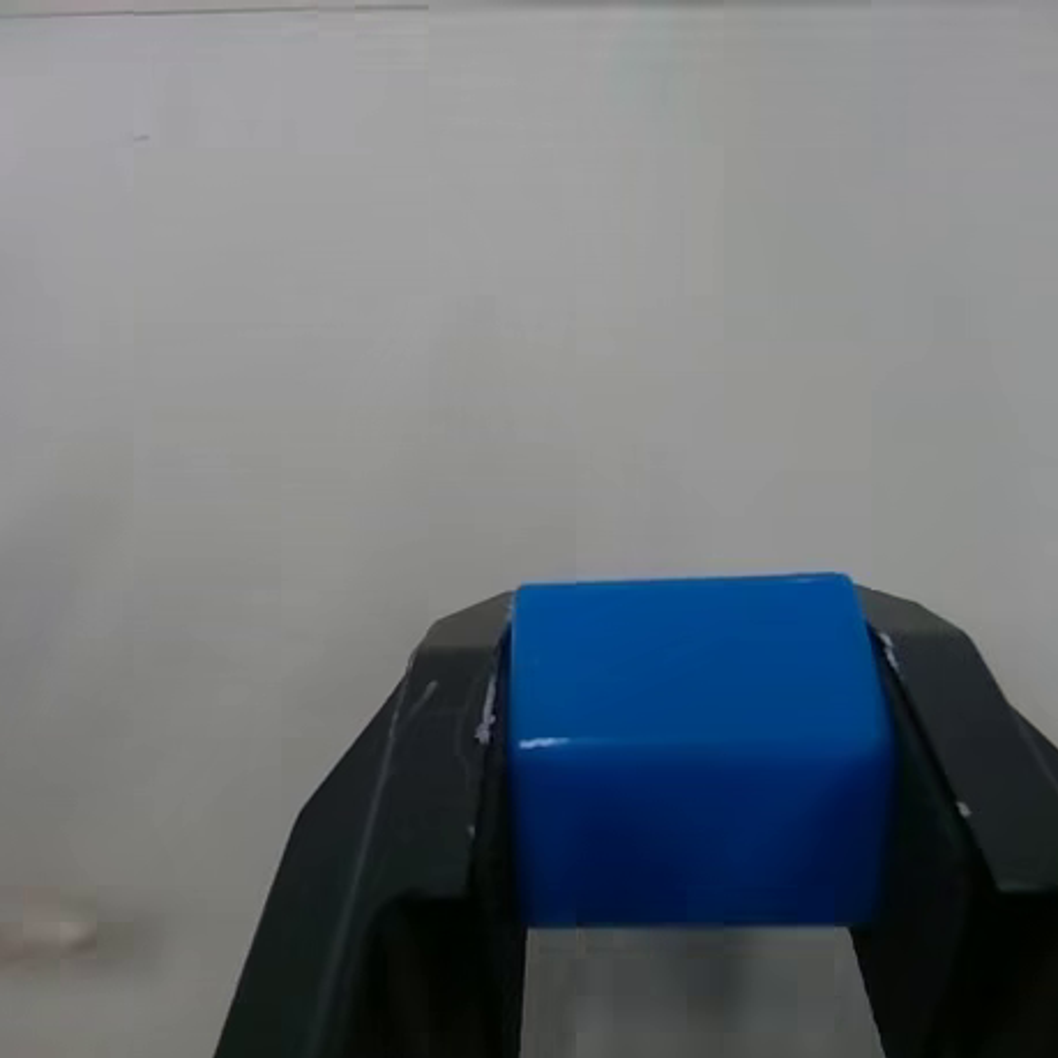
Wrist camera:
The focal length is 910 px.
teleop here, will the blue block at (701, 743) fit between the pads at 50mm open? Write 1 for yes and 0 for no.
1
